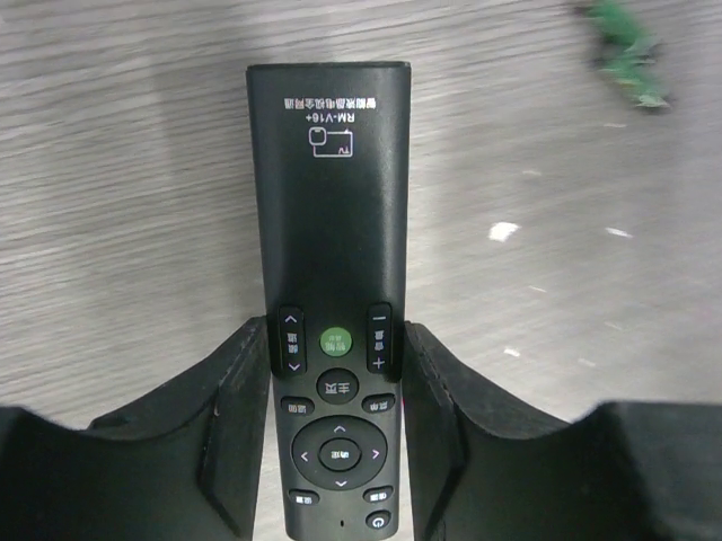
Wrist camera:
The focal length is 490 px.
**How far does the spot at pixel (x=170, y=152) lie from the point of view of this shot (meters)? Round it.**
Roughly 0.16 m

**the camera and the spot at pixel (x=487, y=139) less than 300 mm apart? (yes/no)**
Yes

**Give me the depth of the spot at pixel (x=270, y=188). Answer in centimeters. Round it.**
Roughly 12 cm

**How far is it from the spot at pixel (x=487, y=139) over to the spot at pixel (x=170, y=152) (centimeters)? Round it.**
Roughly 12 cm

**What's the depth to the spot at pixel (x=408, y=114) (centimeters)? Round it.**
Roughly 12 cm

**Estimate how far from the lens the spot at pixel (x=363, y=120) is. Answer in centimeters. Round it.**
Roughly 12 cm

